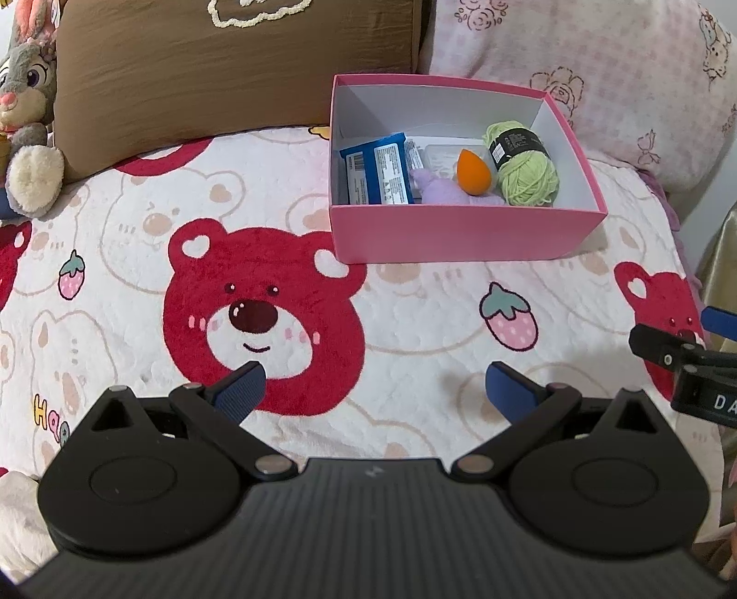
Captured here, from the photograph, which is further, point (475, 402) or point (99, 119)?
point (99, 119)

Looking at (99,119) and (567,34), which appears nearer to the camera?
(567,34)

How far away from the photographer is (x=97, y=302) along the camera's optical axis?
1.126 ft

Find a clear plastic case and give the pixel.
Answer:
(442, 155)

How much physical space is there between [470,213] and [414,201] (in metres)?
0.13

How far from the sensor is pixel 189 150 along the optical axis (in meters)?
0.45

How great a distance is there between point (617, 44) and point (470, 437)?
1.833 feet

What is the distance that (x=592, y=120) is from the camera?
42.1 cm

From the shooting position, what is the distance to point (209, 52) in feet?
1.12

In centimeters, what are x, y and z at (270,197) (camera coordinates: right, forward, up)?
(-13.0, 41.5, 10.9)

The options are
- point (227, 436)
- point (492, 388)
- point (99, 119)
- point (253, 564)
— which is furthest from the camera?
point (99, 119)

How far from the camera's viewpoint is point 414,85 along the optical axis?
37.8 cm

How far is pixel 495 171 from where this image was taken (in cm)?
40.6

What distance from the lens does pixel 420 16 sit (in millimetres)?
375

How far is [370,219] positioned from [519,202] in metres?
0.21

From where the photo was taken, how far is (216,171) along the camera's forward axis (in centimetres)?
43.0

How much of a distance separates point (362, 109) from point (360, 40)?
0.10 metres

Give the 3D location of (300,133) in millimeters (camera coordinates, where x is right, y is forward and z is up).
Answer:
(-104, 458, 217)
